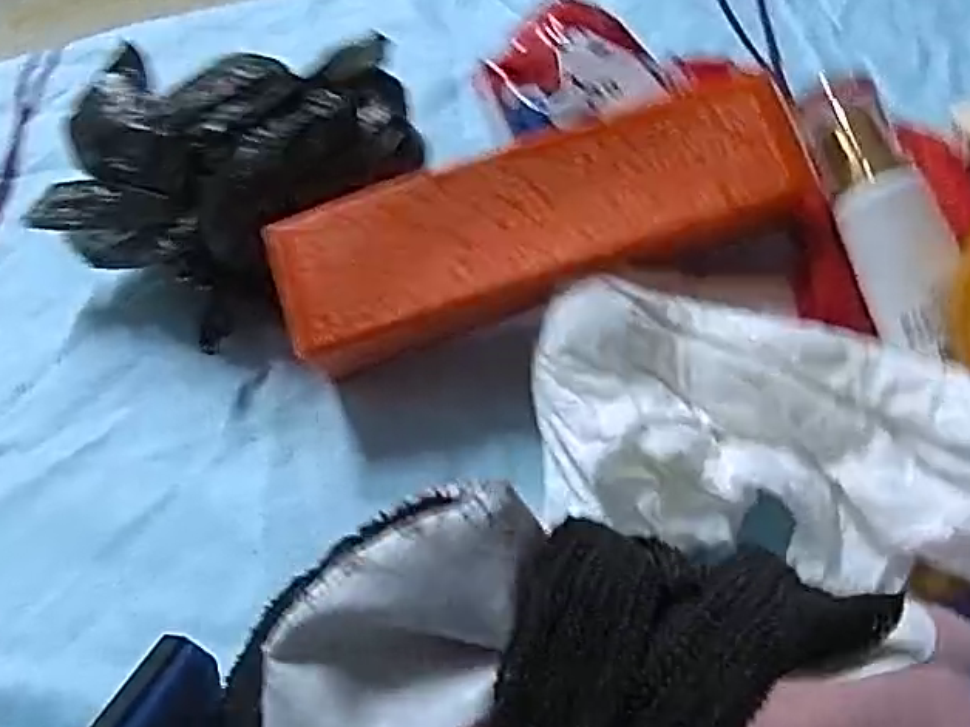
### Relative to the black plastic bag seen at [189, 169], is the camera's pointing error a leftward one?
no

### To keep the small white bottle seen at [893, 232] in view, which half of the photo should you cover, the right or left?
left

